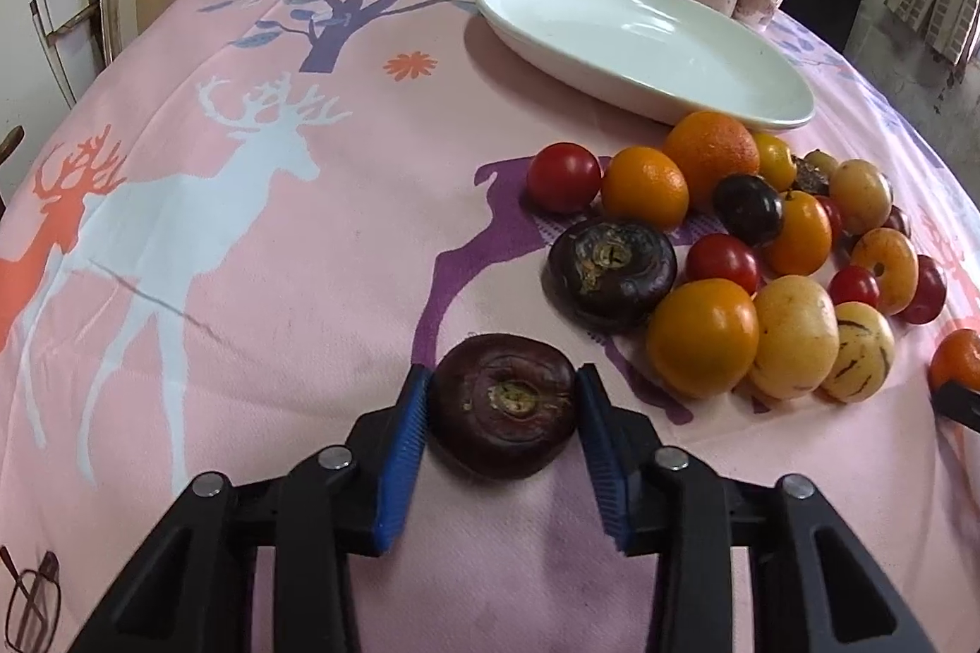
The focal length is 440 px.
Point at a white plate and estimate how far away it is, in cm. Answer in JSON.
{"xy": [635, 45], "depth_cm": 28.6}
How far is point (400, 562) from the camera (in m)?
0.09
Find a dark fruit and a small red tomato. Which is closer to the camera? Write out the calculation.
Dark fruit: pixel (501, 392), depth ~ 10.7 cm
Small red tomato: pixel (564, 173), depth ~ 16.0 cm
Depths: 10.7 < 16.0
Closer: dark fruit
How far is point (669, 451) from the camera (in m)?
0.08
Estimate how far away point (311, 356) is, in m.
0.13
